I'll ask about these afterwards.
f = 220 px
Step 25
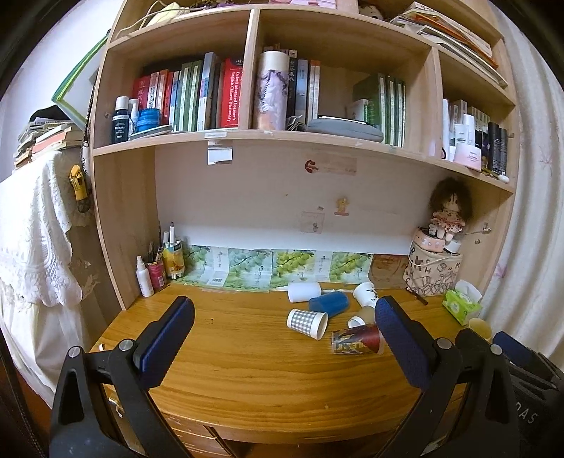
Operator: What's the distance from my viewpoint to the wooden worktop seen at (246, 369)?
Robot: Approximately 38.3 cm
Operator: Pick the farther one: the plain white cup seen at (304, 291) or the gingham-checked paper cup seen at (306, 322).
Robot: The plain white cup
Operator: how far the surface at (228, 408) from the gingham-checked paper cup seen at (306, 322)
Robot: Approximately 25.9 cm
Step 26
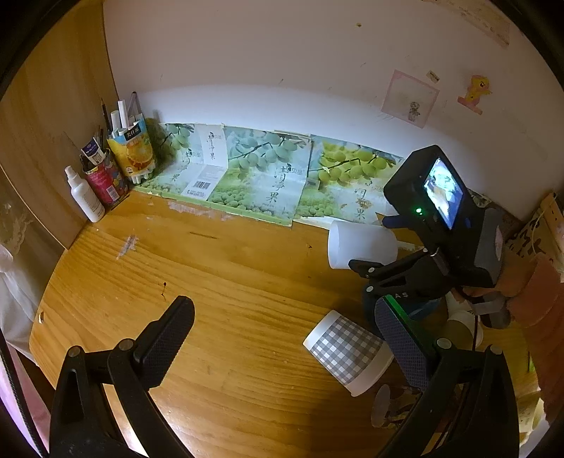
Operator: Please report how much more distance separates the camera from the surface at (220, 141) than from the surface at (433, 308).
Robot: Approximately 13.8 cm
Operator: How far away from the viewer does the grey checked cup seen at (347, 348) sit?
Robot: Approximately 17.6 cm
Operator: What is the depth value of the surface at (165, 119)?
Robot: Approximately 33.4 cm
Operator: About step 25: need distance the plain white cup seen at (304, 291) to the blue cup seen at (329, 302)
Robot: Approximately 9.5 cm
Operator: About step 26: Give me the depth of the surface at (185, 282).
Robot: Approximately 26.7 cm
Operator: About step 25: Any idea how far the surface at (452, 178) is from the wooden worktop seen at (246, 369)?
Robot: Approximately 89.7 cm
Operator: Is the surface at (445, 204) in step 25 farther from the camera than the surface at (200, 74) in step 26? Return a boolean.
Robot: True
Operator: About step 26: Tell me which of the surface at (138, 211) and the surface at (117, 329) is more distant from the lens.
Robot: The surface at (138, 211)
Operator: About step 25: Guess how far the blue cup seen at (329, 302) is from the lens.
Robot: Approximately 53.9 cm
